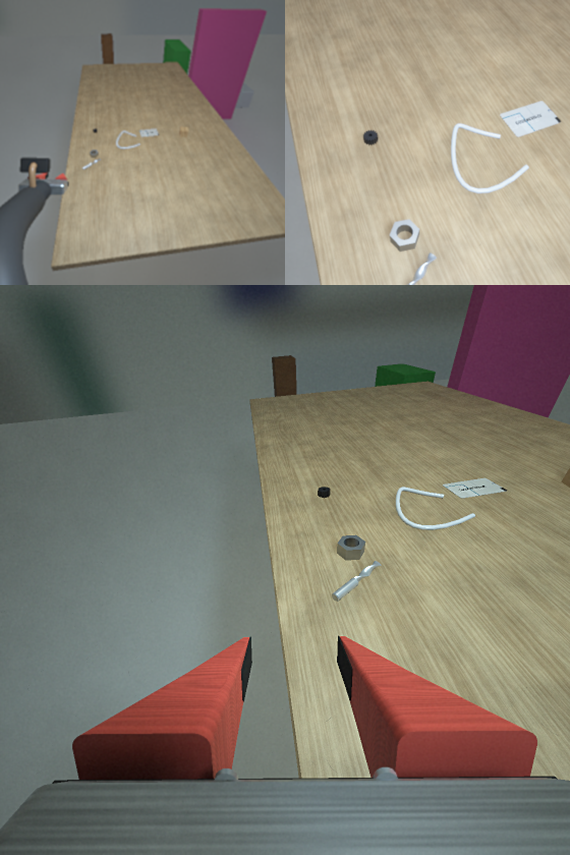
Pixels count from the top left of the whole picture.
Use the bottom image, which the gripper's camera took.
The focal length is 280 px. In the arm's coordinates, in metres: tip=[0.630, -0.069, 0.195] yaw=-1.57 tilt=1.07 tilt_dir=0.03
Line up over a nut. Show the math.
Nut: pixel (350, 551)
Where the gripper would land if lowered straight down: (301, 738)
Error right in the picture ≈ 0.074 m
Error up in the picture ≈ 0.208 m
Picture right, in the arm's axes = (cos(yaw), sin(yaw)) = (cos(-1.57), sin(-1.57)) = (0.001, -1.000)
Picture up, in the arm's axes = (-sin(yaw), cos(yaw)) = (1.000, 0.001)
Move = error right * picture right + error up * picture up = 0.074 * (0.001, -1.000) + 0.208 * (1.000, 0.001) = (0.208, -0.074) m
Target = tip + move = (0.630, -0.069) + (0.208, -0.074) = (0.838, -0.143) m
Distance to move = sqrt(0.208^2 + (-0.074)^2) = 0.221 m
Lined up to begin with (within 0.02 m)? 0.221 >= 0.02, so no
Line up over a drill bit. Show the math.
Drill bit: pixel (353, 582)
Where the gripper would land if lowered straight down: (301, 738)
Error right in the picture ≈ 0.068 m
Error up in the picture ≈ 0.156 m
Picture right, in the arm's axes = (cos(yaw), sin(yaw)) = (cos(-1.57), sin(-1.57)) = (0.001, -1.000)
Picture up, in the arm's axes = (-sin(yaw), cos(yaw)) = (1.000, 0.001)
Move = error right * picture right + error up * picture up = 0.068 * (0.001, -1.000) + 0.156 * (1.000, 0.001) = (0.156, -0.068) m
Target = tip + move = (0.630, -0.069) + (0.156, -0.068) = (0.786, -0.137) m
Distance to move = sqrt(0.156^2 + (-0.068)^2) = 0.170 m
Lined up to begin with (within 0.02 m)? 0.170 >= 0.02, so no
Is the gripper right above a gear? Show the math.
Gear: pixel (324, 492)
Where the gripper would land if lowered straight down: (301, 738)
Error right in the picture ≈ 0.060 m
Error up in the picture ≈ 0.384 m
Picture right, in the arm's axes = (cos(yaw), sin(yaw)) = (cos(-1.57), sin(-1.57)) = (0.001, -1.000)
Picture up, in the arm's axes = (-sin(yaw), cos(yaw)) = (1.000, 0.001)
Move = error right * picture right + error up * picture up = 0.060 * (0.001, -1.000) + 0.384 * (1.000, 0.001) = (0.384, -0.060) m
Target = tip + move = (0.630, -0.069) + (0.384, -0.060) = (1.014, -0.129) m
Distance to move = sqrt(0.384^2 + (-0.060)^2) = 0.389 m
Lined up (within 0.02 m)? 0.389 >= 0.02, so no
